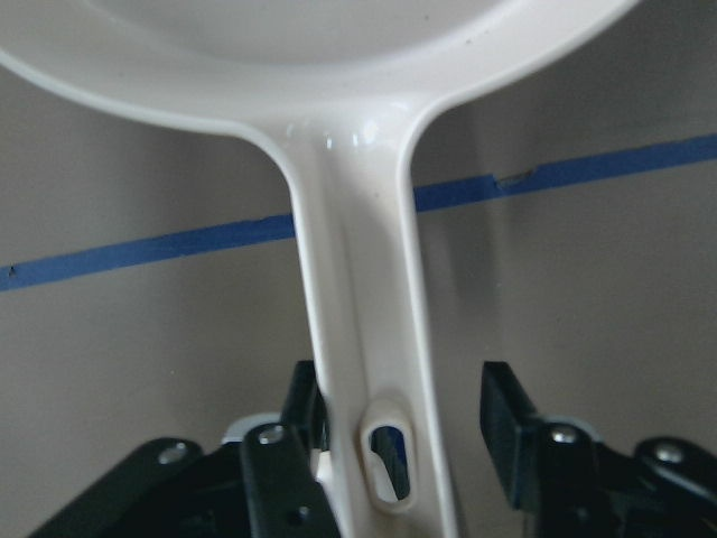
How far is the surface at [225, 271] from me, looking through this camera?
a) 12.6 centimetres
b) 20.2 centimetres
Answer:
b
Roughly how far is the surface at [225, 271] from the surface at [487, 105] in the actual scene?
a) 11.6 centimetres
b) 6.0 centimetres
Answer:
a
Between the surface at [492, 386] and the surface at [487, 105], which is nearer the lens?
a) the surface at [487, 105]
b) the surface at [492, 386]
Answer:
b
